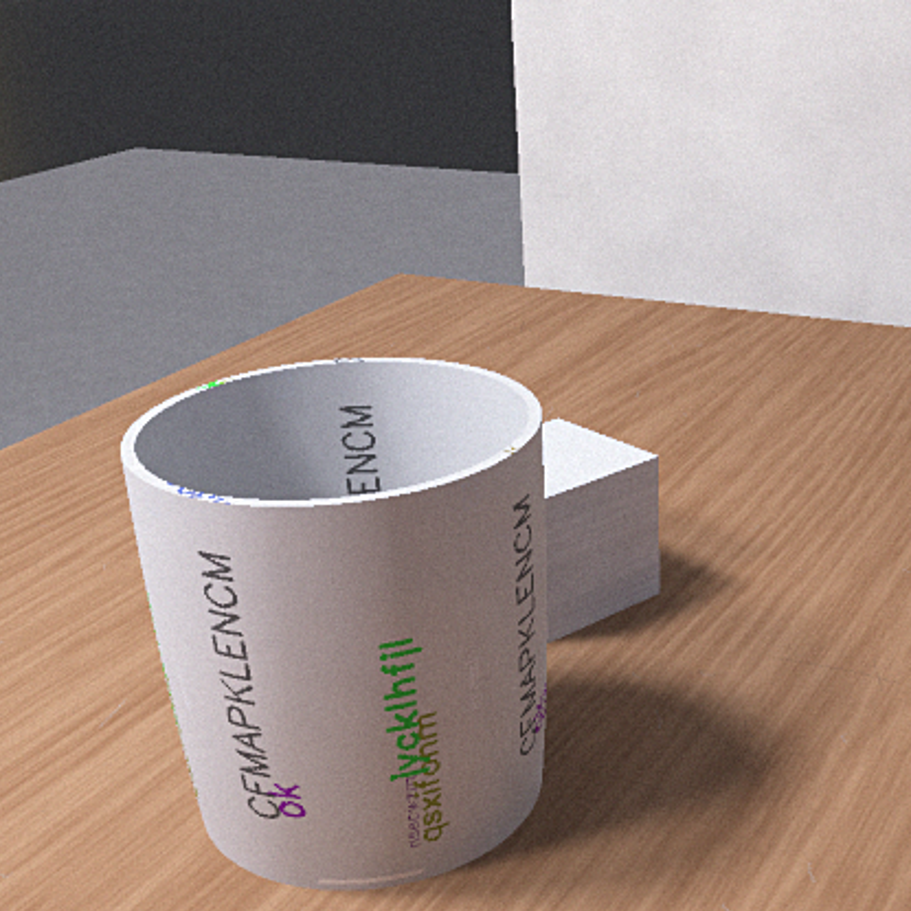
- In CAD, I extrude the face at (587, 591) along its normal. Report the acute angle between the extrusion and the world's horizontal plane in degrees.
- 0 deg
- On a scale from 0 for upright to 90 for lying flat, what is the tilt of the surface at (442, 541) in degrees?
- 0 deg
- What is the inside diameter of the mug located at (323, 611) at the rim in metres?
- 0.09 m
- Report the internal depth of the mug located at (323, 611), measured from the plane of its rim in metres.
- 0.10 m
